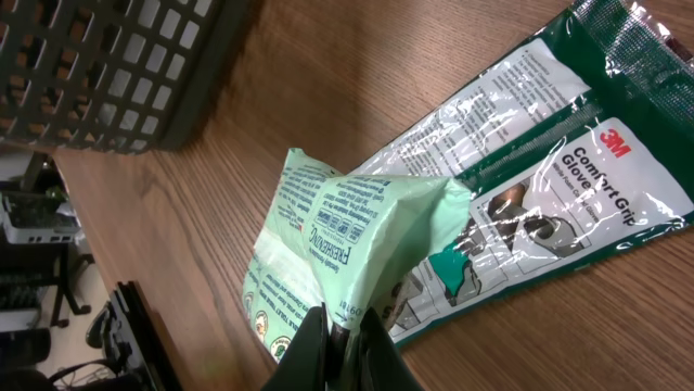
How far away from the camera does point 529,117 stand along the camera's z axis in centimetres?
21.7

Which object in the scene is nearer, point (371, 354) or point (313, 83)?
point (371, 354)

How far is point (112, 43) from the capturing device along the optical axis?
32.7cm

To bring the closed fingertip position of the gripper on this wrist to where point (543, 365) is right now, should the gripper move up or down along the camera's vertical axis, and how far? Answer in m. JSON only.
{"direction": "down", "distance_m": 0.066}

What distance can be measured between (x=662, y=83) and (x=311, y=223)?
0.210 meters

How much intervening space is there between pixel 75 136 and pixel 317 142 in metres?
0.247

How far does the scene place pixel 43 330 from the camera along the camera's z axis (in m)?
2.361

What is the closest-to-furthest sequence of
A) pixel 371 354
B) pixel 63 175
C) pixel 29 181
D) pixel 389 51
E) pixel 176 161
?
pixel 371 354
pixel 389 51
pixel 176 161
pixel 63 175
pixel 29 181

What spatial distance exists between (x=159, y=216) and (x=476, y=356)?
393mm

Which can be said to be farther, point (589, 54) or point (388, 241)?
point (589, 54)

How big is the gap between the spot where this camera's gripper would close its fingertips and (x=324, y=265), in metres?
0.016

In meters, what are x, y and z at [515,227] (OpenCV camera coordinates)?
(0.104, 0.020, 0.211)

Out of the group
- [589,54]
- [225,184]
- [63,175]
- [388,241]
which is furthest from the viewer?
[63,175]

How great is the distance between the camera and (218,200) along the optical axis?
1.260 feet

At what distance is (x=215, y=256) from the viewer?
37.6cm

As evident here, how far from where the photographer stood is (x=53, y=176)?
1981 mm

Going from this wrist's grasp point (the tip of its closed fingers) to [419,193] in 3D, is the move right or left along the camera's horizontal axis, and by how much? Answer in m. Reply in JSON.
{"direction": "right", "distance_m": 0.020}

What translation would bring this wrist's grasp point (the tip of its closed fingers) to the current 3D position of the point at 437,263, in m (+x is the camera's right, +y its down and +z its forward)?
(0.062, 0.010, 0.135)

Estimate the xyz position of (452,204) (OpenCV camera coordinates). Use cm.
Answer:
(3.0, 0.3, 9.5)

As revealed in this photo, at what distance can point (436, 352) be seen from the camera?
23.9 cm

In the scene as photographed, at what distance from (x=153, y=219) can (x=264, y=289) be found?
0.382 metres

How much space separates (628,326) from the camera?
187mm

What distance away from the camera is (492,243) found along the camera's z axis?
0.707ft

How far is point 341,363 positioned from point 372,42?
276 mm

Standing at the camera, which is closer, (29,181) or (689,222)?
(689,222)

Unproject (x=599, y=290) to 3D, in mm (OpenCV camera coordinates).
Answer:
(144, 54, 195)

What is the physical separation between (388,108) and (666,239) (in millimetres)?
191
